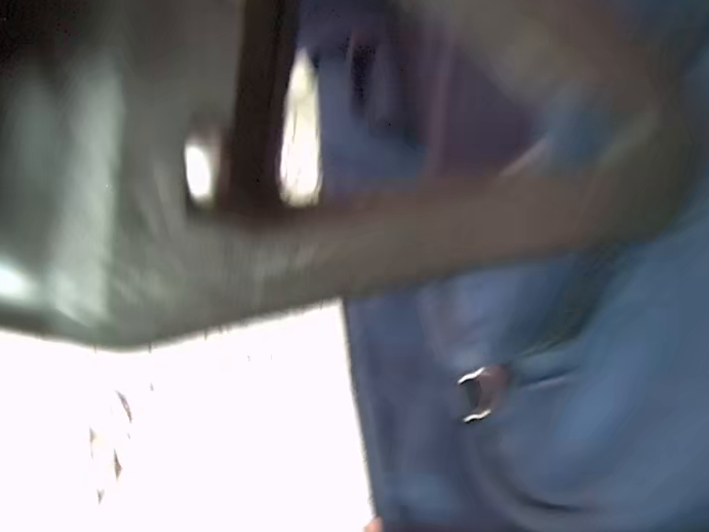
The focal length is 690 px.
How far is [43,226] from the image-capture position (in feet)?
0.27

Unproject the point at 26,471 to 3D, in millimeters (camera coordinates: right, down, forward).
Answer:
(-141, 87, 321)

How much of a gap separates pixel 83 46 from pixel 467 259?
0.05 m

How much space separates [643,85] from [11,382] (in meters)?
0.32

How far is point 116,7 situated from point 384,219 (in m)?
0.03

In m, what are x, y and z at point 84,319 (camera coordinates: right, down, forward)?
(-0.029, 0.006, 0.082)

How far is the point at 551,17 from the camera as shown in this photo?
0.283 ft

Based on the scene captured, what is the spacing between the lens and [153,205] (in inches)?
3.21

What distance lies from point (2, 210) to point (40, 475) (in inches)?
10.61

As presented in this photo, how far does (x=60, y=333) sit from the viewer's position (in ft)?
0.28

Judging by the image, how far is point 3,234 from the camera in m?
0.08

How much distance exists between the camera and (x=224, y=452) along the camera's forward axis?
10.96 inches

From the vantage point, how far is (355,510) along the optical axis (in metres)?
0.25

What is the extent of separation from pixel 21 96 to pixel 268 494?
207 mm

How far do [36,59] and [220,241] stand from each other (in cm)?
2.4

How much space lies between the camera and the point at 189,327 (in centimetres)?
8.4

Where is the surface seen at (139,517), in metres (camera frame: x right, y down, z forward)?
(-0.086, 0.097, 0.288)

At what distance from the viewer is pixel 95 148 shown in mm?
80
